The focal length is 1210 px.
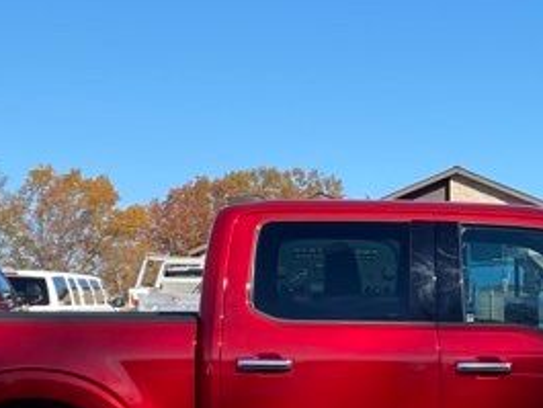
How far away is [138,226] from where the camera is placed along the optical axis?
7415 cm

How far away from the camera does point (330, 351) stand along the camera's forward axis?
5.63 meters

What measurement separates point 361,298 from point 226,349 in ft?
2.29

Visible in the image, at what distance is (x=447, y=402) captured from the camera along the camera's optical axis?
5538mm

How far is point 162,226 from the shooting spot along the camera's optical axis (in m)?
77.7

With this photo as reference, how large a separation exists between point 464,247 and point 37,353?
6.86 ft

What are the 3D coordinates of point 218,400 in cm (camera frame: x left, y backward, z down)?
(25, -565, 92)

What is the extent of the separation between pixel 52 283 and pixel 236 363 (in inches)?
667

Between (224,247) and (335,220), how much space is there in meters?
0.56

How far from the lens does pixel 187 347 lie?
5.73 m

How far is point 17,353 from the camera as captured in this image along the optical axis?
575cm

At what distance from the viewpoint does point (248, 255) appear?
19.5ft

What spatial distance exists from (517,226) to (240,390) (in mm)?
1560

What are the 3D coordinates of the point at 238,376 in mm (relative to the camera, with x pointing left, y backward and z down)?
(153, -5646, 805)

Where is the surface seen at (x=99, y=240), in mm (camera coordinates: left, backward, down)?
(9932, -71322, 2185)

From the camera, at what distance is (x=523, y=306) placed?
5.73 m

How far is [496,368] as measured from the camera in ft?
18.1

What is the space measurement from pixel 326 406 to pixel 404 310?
60 cm
